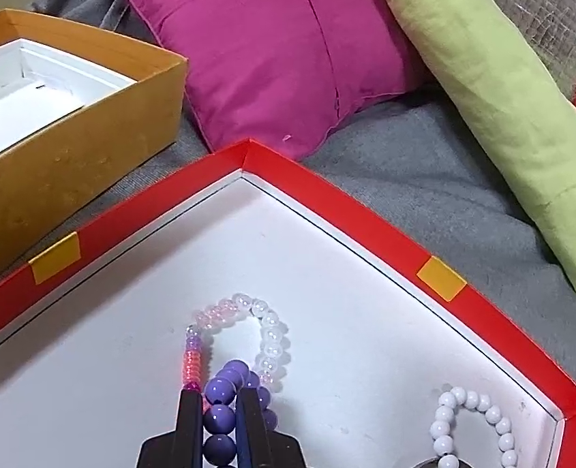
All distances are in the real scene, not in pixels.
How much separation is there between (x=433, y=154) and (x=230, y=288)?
10.77 inches

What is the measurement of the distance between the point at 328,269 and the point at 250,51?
156 millimetres

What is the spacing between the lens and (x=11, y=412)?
122mm

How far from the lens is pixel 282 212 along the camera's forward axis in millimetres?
246

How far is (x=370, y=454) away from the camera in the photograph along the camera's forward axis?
0.516 feet

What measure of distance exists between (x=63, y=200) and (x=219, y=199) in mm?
87

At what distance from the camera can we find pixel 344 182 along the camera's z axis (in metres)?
0.276

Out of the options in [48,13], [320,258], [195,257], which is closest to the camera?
[195,257]

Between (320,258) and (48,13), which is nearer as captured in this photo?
(320,258)

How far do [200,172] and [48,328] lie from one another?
0.113 meters

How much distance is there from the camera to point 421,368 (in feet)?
0.649

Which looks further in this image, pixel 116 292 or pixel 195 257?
pixel 195 257

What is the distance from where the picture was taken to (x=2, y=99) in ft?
0.796

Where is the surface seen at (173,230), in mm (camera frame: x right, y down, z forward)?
(-59, -2, 210)

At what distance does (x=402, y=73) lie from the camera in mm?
374

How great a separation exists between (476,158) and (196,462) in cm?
40.3

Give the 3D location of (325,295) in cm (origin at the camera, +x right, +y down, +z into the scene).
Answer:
(1.9, 3.1, 21.2)

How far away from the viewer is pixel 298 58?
0.937 feet

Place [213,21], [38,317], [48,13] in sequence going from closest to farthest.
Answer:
[38,317]
[213,21]
[48,13]

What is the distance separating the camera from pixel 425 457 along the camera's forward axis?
6.42 inches

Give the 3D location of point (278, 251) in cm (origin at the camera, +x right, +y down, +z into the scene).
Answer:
(-0.5, 0.9, 22.3)

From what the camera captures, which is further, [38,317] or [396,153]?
[396,153]

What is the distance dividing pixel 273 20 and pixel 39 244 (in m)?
0.217
